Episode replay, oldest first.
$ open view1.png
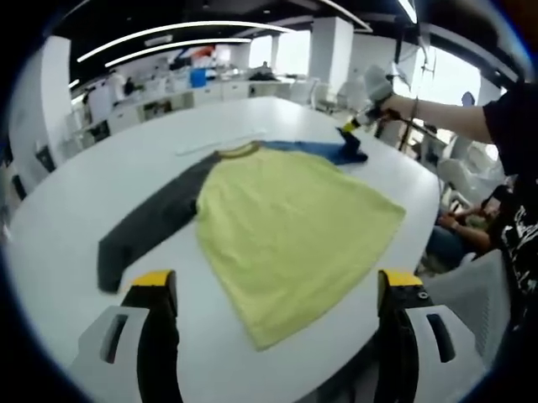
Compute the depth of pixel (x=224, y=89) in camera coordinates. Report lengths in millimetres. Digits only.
1976
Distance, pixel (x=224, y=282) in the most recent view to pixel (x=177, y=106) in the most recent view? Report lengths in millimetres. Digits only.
4574
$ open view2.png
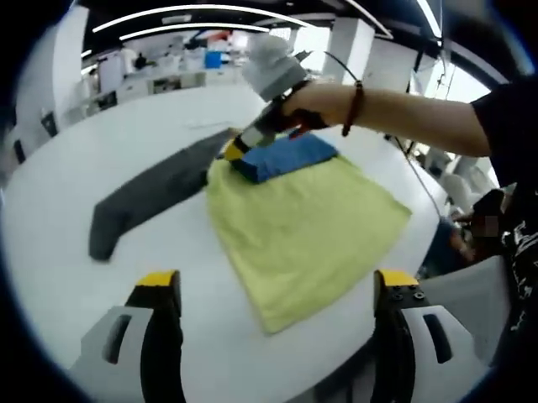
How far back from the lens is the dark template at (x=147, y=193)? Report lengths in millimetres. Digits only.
239
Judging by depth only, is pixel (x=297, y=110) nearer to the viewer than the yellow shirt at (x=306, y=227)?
yes
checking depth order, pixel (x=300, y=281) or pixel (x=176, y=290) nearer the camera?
pixel (x=176, y=290)
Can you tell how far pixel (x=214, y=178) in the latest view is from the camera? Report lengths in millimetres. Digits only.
282
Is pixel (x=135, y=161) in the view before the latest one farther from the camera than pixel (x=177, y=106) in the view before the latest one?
no
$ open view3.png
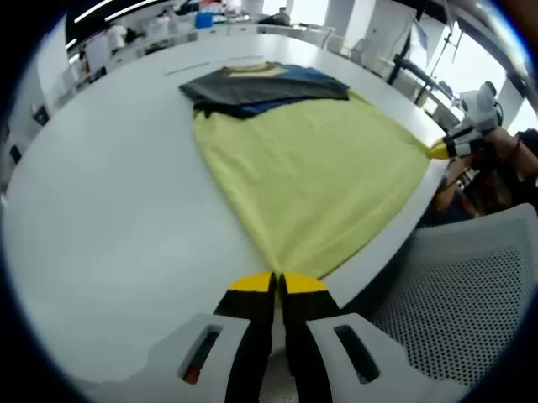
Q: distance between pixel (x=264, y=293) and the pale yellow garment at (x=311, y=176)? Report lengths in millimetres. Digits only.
124
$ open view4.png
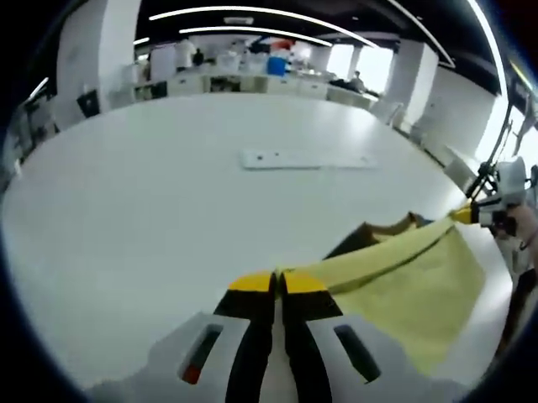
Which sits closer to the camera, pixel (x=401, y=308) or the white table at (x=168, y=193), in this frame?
pixel (x=401, y=308)
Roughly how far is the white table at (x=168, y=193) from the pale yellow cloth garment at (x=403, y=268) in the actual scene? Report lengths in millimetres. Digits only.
296
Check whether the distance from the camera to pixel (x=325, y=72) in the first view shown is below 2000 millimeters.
no
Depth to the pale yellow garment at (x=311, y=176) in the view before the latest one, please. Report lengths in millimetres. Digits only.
177
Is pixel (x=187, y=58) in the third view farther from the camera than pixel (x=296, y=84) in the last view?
no
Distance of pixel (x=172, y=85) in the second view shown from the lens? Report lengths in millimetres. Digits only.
3071
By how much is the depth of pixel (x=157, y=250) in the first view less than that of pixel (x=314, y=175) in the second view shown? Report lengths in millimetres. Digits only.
115
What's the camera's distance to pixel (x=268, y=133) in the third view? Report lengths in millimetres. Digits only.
205
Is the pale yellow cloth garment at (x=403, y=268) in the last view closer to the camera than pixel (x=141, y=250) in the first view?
yes
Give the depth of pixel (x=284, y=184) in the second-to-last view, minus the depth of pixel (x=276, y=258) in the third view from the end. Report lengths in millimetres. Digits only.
-40
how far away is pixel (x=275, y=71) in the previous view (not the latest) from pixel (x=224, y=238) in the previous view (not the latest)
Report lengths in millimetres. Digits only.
373
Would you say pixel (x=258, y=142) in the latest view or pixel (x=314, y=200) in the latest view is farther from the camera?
pixel (x=258, y=142) in the latest view
